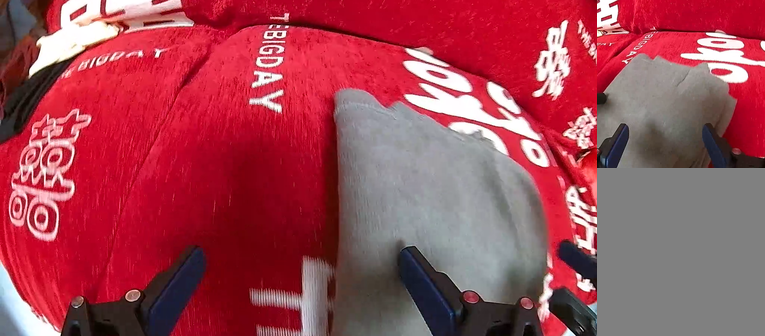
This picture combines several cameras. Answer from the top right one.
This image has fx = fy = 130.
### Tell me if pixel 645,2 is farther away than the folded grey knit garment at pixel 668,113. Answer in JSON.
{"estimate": true}

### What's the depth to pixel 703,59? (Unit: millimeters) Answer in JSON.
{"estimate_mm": 296}

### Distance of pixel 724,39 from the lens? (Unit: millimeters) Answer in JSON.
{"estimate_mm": 358}

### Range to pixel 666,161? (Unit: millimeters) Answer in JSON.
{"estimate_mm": 121}

